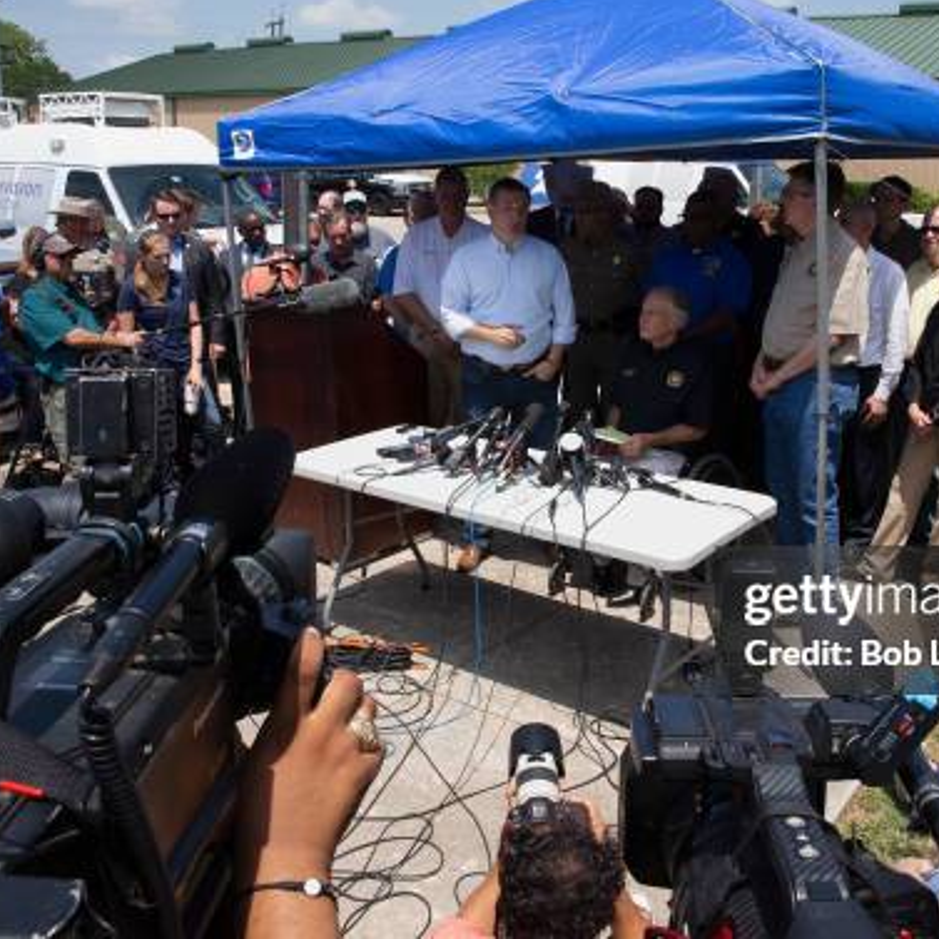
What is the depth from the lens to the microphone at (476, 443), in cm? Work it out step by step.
Opposite edges: (446, 441), (505, 441)
Actual size across the view ≈ 25.7 cm
Apparent size = 505 - 446 = 59 px
Focal length ≈ 1030 px
Distance from the camera = focal length × actual size / apparent size = 1030 × 25.7 / 59 = 448.7 cm
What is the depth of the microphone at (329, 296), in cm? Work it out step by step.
Opposite edges: (294, 303), (363, 288)
Actual size across the view ≈ 22.9 cm
Apparent size = √((363 - 294)² + (303 - 288)²) = 71 px
Distance from the camera = focal length × actual size / apparent size = 1030 × 22.9 / 71 = 332.2 cm
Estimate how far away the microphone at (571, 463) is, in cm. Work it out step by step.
Opposite edges: (571, 430), (579, 496)
Actual size across the view ≈ 27.2 cm
Apparent size = √((579 - 571)² + (496 - 430)²) = 66 px
Distance from the camera = focal length × actual size / apparent size = 1030 × 27.2 / 66 = 424.5 cm
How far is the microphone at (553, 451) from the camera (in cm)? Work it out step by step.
Opposite edges: (569, 407), (543, 485)
Actual size across the view ≈ 33.8 cm
Apparent size = √((569 - 543)² + (485 - 407)²) = 82 px
Distance from the camera = focal length × actual size / apparent size = 1030 × 33.8 / 82 = 424.6 cm
